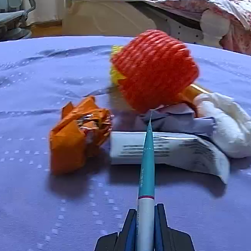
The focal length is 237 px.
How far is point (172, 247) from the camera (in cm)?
8.7
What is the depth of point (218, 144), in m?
0.19
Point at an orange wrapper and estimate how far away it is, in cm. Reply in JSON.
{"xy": [76, 137], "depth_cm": 15.4}
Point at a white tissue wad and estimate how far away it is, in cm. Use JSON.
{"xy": [234, 128], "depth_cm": 18.7}
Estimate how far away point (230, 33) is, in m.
0.65
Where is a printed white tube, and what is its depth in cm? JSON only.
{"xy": [173, 153], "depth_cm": 17.0}
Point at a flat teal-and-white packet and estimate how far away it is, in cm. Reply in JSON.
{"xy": [147, 175], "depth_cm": 12.4}
